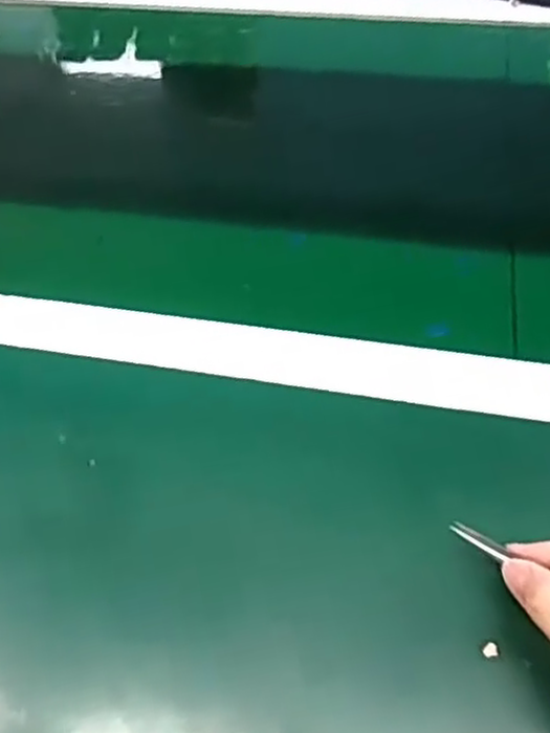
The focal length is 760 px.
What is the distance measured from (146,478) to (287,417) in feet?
0.325

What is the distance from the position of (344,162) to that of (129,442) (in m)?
1.177

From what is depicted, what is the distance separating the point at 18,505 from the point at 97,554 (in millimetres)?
58

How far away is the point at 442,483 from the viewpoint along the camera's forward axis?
0.480m

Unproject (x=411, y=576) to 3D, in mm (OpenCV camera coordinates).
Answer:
(82, 128, 486)

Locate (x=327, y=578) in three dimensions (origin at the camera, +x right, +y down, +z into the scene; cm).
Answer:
(3.1, 13.3, 49.3)

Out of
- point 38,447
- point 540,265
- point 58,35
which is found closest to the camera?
point 38,447

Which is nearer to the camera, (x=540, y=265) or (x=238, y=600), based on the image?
(x=238, y=600)

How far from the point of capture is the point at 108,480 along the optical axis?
1.561 ft

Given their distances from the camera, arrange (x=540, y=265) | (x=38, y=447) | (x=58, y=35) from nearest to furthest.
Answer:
(x=38, y=447)
(x=540, y=265)
(x=58, y=35)

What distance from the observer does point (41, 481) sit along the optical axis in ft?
1.497

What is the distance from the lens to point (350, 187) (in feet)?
4.980

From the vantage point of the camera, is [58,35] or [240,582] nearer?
[240,582]

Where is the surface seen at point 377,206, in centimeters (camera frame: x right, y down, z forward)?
(20.3, -32.6, 153.8)

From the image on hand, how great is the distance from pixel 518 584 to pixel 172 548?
8.23 inches

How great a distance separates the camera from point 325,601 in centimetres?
49.2

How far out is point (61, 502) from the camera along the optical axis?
461 mm

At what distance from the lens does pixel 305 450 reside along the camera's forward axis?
0.499 metres

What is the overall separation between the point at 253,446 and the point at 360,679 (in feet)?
0.502

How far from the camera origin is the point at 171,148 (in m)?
1.458

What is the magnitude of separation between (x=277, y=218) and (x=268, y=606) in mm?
1185

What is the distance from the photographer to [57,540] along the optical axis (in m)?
0.457
